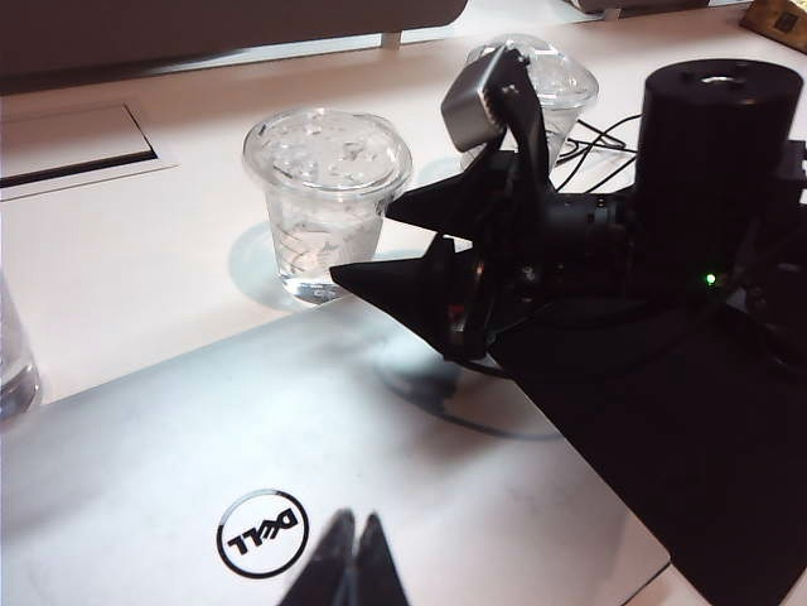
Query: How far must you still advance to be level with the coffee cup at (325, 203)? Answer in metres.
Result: 0.230 m
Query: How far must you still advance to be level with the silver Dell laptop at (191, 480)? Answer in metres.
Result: 0.132 m
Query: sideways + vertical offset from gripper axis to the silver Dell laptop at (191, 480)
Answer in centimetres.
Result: 9.7 cm left / 12.5 cm down
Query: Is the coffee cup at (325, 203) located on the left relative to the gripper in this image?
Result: yes
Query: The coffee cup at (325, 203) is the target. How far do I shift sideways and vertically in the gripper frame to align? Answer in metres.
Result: 0.040 m left / 0.022 m down
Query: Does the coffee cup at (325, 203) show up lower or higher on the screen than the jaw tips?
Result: higher
